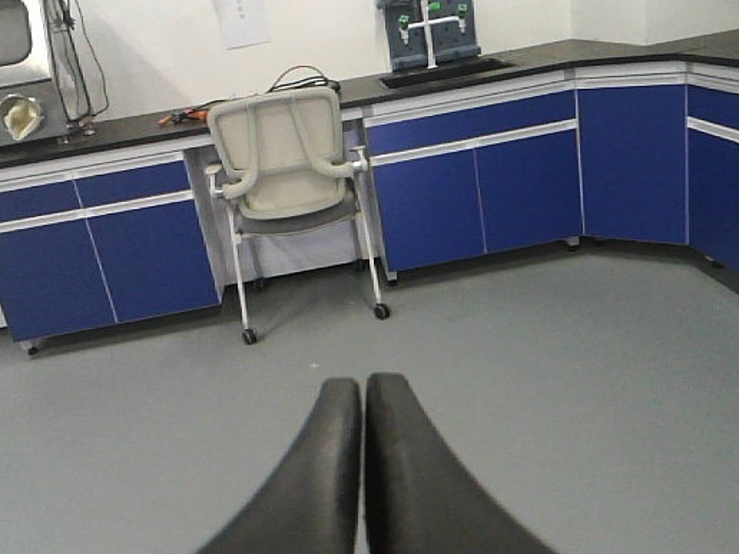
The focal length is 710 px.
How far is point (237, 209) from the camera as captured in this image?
2495 mm

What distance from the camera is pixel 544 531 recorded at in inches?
58.65

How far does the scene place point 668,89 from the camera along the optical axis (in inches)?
91.86

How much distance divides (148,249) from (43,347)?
63.0 centimetres

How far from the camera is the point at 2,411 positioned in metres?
2.34

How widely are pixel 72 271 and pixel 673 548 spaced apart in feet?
6.95

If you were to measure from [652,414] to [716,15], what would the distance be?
158.1 centimetres

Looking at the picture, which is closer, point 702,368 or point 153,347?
point 702,368

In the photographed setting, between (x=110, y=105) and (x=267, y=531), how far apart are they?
328.4cm

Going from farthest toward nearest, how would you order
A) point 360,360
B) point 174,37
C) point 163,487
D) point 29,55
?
point 174,37
point 29,55
point 360,360
point 163,487

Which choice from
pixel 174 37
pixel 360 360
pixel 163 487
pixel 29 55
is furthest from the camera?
pixel 174 37

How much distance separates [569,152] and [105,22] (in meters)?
1.97

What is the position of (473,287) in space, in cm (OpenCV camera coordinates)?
(39.2, 3.8, 267.0)

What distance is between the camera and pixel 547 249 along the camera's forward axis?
2883 mm

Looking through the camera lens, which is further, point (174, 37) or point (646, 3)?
point (174, 37)

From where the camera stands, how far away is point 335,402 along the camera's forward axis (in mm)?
106

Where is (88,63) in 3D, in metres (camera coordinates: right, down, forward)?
(-1.185, -0.900, 2.940)

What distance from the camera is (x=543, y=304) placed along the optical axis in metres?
2.43

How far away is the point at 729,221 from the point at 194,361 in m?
1.81

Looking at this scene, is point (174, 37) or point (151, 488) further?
point (174, 37)

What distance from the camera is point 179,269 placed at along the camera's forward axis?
8.624 feet

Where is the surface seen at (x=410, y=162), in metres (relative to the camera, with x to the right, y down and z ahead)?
(0.151, -0.423, 2.586)

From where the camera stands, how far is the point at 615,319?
88.51 inches
